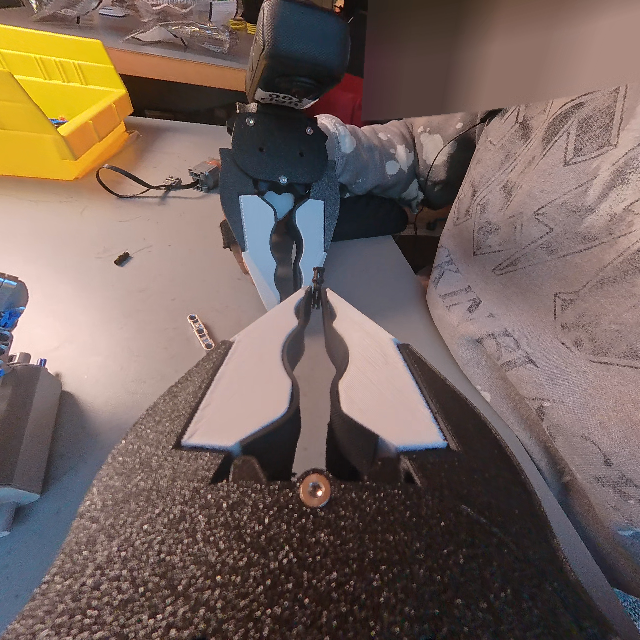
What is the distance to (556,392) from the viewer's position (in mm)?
163

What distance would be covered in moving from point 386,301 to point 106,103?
1.495ft

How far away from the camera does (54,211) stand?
11.20 inches

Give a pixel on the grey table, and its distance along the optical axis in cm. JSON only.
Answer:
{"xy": [104, 311], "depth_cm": 21.4}

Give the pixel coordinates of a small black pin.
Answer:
(317, 282)

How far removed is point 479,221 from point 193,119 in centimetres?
60.4

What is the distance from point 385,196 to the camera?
38.1cm

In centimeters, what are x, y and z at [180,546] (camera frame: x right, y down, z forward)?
(-2.3, 3.8, 4.5)

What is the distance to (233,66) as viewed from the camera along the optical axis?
48.3cm

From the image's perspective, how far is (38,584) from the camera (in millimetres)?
117

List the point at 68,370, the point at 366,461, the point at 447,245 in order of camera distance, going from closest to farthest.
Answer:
1. the point at 366,461
2. the point at 68,370
3. the point at 447,245

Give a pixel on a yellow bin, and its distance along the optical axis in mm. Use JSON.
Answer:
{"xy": [59, 104], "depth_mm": 402}

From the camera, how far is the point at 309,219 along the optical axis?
215 mm

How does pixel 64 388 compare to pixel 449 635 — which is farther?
pixel 64 388

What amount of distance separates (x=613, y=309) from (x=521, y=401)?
82 millimetres

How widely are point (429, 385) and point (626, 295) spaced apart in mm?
149

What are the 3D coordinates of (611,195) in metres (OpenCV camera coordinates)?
(0.165, -0.071, 0.152)

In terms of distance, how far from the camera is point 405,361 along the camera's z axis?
0.088 m

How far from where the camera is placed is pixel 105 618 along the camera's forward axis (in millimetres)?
38

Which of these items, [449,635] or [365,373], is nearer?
[449,635]
